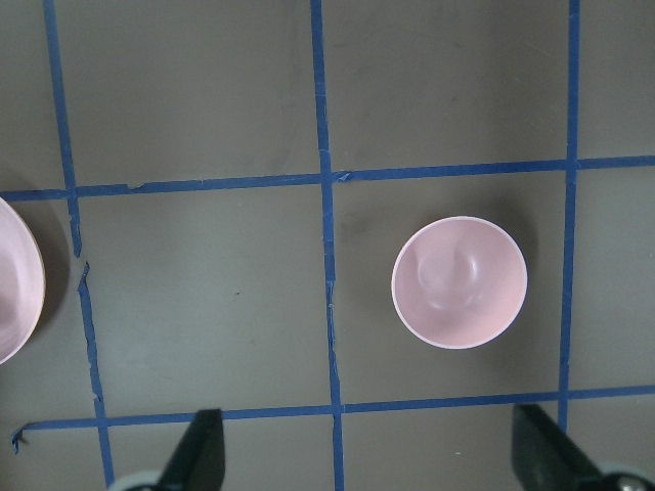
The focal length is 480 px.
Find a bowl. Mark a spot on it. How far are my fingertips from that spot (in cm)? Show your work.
Where the fingertips would meet: pixel (365, 418), depth ≈ 16.0 cm
Bowl: pixel (461, 273), depth ≈ 46.2 cm
Ahead = object depth - fingertip depth = 46.2 - 16.0 = 30.2 cm
Right of the fingertips ≈ 11.6 cm
Down from the fingertips ≈ -3.2 cm
Distance = √(ahead² + right² + down²) = √(30.2² + 11.6² + (-3.2)²) = 32.5 cm
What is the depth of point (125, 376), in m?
0.479
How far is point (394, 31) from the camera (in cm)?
42.7
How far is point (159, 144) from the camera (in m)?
0.441
